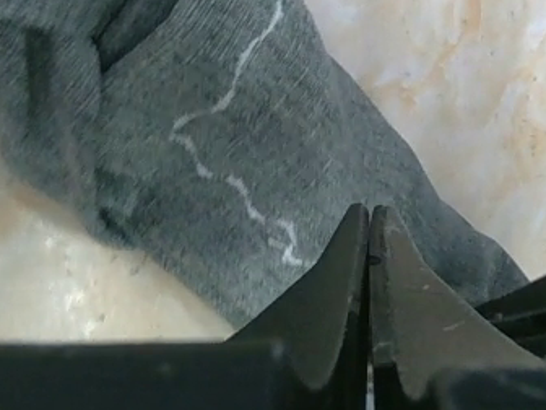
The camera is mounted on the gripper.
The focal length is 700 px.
What is the distance between the camera and the spot at pixel (348,293)?
Approx. 9.7 centimetres.
If I'm looking through this camera, how far away is the spot at pixel (83,95)?
Approx. 14.2 centimetres.
Work out how far the spot at pixel (486,4) is from the camera's viewpoint.
Approx. 28.2 centimetres.
How much distance separates the camera from the spot at pixel (116,44)?
Approx. 13.9 centimetres.
From the camera, how far is the spot at pixel (538,8)?
Approx. 30.8 centimetres.
